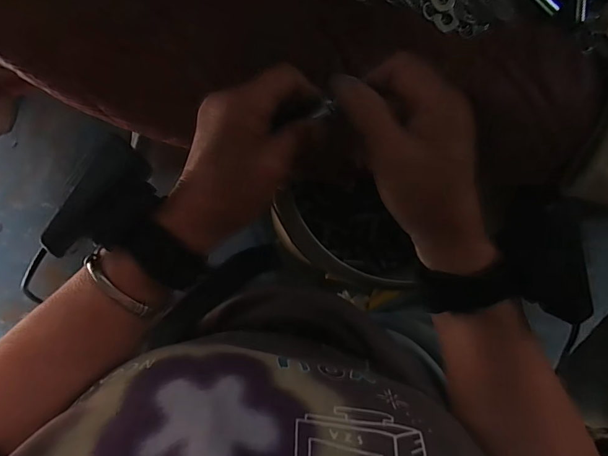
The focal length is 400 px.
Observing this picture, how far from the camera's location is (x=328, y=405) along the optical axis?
20.8cm

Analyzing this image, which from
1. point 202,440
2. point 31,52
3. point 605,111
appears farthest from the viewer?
point 605,111

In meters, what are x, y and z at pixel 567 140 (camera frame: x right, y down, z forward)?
(0.241, -0.080, 0.370)

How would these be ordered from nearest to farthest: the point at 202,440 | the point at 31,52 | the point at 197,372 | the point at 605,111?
the point at 202,440, the point at 197,372, the point at 31,52, the point at 605,111

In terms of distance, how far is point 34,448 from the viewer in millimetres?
170

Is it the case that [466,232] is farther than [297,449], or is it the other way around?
[466,232]

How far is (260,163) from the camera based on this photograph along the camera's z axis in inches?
9.17

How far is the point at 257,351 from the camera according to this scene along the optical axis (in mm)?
238

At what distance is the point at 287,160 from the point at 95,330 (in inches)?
5.93

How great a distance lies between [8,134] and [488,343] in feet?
2.843

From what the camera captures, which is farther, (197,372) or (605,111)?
(605,111)

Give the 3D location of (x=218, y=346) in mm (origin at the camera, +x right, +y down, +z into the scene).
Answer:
(-51, 70, 235)

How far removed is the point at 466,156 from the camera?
226mm

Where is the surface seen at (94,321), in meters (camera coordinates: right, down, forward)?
(-0.121, 0.054, 0.226)

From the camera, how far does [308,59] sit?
321 millimetres

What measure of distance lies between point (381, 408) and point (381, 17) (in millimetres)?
301

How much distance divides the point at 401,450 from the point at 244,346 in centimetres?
10.3

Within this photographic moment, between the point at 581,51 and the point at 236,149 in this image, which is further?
the point at 581,51

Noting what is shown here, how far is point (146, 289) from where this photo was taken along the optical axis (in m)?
0.231

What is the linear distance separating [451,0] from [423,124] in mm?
195

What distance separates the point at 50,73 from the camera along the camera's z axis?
29.8 cm

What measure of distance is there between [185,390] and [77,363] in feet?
0.243

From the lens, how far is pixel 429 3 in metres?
0.344
